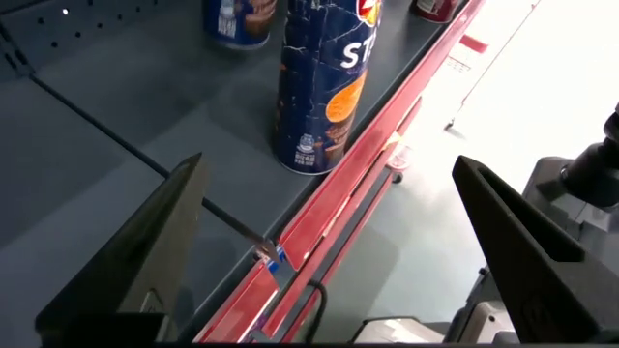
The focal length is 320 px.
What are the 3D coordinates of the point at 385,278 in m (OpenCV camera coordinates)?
(0.290, 0.374, 1.228)

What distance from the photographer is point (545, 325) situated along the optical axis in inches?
3.20

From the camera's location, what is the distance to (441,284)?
125.7cm

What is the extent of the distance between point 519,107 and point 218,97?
81.36 inches

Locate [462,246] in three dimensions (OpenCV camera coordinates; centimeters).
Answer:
(65.8, 28.2, 137.5)

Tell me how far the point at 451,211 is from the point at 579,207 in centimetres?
101.7

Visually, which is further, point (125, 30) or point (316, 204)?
point (125, 30)

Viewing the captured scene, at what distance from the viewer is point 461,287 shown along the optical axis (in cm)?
126.5

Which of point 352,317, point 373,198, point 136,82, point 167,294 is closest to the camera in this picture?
point 167,294

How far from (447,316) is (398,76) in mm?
1093

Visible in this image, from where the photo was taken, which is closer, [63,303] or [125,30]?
[63,303]

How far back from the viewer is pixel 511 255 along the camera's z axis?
0.094 metres

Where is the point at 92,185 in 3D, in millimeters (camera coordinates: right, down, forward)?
(-174, 3, 253)

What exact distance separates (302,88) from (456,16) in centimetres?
41.1

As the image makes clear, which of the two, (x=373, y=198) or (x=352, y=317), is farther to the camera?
(x=373, y=198)

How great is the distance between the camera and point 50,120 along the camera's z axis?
0.927 feet

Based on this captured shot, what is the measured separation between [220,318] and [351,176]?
0.580ft

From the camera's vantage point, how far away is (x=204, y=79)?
338 millimetres

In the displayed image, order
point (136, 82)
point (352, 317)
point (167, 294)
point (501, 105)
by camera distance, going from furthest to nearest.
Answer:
1. point (501, 105)
2. point (352, 317)
3. point (136, 82)
4. point (167, 294)

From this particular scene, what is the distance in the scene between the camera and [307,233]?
27.5 cm

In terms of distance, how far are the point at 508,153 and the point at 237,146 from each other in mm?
1786

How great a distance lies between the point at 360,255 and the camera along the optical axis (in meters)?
1.262

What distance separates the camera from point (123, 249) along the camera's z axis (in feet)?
0.257
